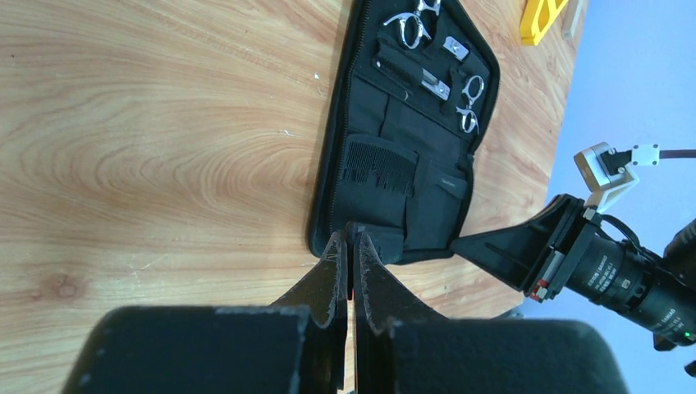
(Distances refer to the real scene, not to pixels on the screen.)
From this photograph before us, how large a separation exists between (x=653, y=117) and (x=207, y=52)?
77.5cm

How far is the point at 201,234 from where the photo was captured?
17.8 cm

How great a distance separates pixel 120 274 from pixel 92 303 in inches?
0.58

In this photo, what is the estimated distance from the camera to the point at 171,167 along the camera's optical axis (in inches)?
6.34

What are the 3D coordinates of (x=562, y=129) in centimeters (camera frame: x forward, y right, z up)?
(72.0, 42.6, 14.5)

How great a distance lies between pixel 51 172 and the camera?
129 mm

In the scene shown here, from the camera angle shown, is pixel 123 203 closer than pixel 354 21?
Yes

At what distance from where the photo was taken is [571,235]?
30.9cm

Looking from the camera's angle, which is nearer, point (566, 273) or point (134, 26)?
point (134, 26)

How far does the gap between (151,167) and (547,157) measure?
686mm

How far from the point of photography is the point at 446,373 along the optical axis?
31 millimetres

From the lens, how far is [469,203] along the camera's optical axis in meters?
0.385

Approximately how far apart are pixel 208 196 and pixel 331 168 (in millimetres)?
83

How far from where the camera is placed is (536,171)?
0.629m

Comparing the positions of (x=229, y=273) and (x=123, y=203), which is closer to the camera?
(x=123, y=203)

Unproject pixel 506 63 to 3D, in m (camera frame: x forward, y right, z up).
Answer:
(0.434, 0.188, 0.169)

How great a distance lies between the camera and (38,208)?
12.8 cm
